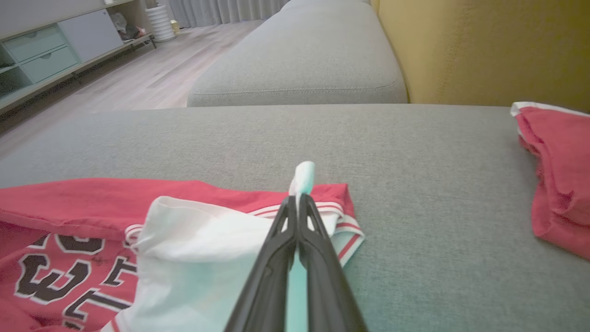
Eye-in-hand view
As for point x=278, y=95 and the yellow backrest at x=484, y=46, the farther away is point x=278, y=95.
